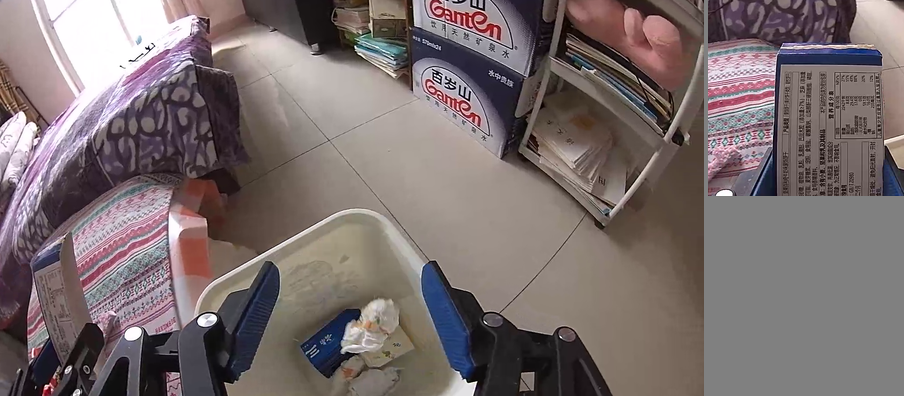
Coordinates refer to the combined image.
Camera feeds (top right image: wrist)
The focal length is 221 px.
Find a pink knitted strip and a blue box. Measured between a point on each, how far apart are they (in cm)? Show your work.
Pink knitted strip: pixel (708, 173), depth ≈ 22.9 cm
Blue box: pixel (828, 133), depth ≈ 10.4 cm
Difference across the image ≈ 16.2 cm
Depth difference = 22.9 - 10.4 = 12.5 cm
Distance = √(difference across the image² + depth difference²) = √(16.2² + 12.5²) = 20.5 cm
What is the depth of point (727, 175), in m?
0.238
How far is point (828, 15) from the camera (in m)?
0.501
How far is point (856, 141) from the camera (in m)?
0.104
